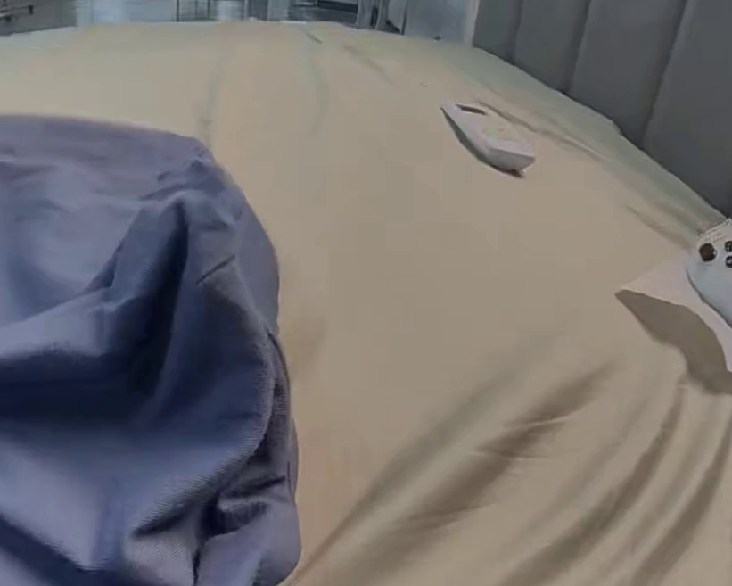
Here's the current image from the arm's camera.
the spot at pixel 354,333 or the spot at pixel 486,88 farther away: The spot at pixel 486,88.
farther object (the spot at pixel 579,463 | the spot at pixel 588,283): The spot at pixel 588,283.
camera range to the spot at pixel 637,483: 17 cm.
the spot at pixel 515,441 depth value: 17 cm.
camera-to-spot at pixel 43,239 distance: 17 cm.
